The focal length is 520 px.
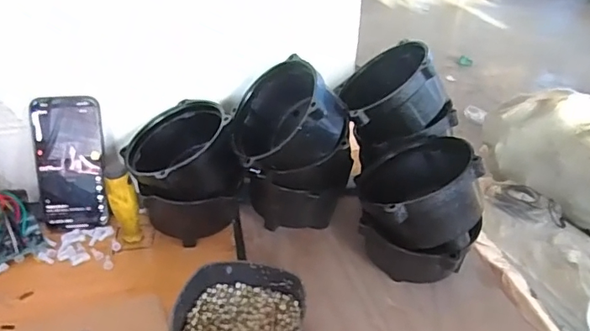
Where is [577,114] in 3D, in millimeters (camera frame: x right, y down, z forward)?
(868, -156, 1581)

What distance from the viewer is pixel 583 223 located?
4.744 ft

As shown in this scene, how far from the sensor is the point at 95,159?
63.6cm

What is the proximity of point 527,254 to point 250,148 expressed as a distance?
95.5 cm

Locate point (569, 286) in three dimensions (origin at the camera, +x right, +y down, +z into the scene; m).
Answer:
(0.623, 0.276, 1.170)

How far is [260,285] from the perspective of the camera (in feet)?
1.755

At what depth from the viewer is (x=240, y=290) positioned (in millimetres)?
533

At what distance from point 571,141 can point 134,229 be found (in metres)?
1.395

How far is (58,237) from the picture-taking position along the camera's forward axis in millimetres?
638

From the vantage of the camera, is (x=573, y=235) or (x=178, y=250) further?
(x=573, y=235)

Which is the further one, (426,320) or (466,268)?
(466,268)

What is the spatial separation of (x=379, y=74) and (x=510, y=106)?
1.238 m

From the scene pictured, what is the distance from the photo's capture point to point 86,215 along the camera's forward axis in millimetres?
650

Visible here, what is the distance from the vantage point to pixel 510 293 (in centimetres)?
56.6

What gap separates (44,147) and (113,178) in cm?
12.9

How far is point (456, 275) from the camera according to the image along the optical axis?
588mm

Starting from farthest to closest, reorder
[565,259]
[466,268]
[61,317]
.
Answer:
[565,259] > [466,268] > [61,317]

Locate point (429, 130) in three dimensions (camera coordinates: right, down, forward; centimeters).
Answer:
(15.8, -4.1, 60.7)

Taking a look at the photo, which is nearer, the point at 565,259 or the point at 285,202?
the point at 285,202

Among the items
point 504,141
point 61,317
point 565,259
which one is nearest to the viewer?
point 61,317

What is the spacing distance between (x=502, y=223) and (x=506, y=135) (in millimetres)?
398

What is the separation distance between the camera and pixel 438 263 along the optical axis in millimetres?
525

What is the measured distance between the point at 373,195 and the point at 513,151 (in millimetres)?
1198
